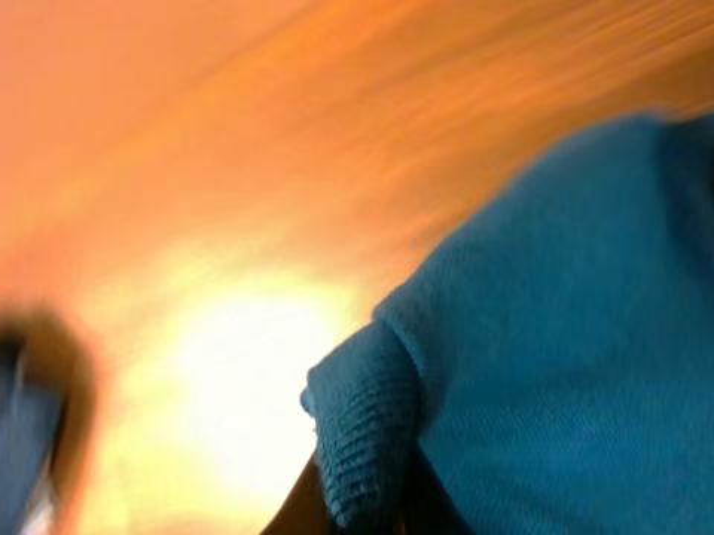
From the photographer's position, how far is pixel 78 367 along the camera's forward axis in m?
0.52

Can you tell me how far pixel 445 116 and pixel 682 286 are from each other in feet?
0.63

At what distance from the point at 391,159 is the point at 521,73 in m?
0.11

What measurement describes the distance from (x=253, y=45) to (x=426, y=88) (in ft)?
0.60

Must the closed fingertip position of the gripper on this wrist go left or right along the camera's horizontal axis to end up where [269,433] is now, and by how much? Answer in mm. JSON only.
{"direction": "left", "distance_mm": 74}

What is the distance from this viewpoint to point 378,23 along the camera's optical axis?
1.280 feet

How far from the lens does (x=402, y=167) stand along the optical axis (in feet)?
1.20

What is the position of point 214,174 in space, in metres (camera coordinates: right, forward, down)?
(-0.132, 0.454, -0.086)

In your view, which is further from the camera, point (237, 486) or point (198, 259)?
point (198, 259)

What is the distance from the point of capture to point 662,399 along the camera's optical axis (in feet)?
0.88

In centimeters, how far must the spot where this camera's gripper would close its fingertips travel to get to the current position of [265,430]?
32.7

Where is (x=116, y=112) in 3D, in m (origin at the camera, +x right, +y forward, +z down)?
(-0.259, 0.529, -0.168)

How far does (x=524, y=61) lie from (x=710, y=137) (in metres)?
0.13

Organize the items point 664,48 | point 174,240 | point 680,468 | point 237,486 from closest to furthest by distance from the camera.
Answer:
point 680,468 < point 664,48 < point 237,486 < point 174,240

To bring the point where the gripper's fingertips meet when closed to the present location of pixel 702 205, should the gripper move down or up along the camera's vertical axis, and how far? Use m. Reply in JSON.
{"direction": "up", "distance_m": 0.071}

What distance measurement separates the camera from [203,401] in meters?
0.43

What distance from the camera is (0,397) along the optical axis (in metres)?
0.47

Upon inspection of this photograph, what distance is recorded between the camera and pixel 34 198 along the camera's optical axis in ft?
1.92

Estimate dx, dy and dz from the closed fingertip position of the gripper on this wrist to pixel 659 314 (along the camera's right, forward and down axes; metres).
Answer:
(0.170, 0.173, -0.008)

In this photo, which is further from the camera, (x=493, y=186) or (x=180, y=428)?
(x=180, y=428)

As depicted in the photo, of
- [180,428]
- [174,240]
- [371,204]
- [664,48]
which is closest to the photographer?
[664,48]

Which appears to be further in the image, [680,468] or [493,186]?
[493,186]

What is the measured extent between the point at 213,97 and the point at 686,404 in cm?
45.1

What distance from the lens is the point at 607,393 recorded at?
275 millimetres

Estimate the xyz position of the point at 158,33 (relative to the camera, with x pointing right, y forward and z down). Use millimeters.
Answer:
(-209, 512, -247)

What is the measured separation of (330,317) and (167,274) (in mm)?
187

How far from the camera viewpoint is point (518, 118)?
1.081 ft
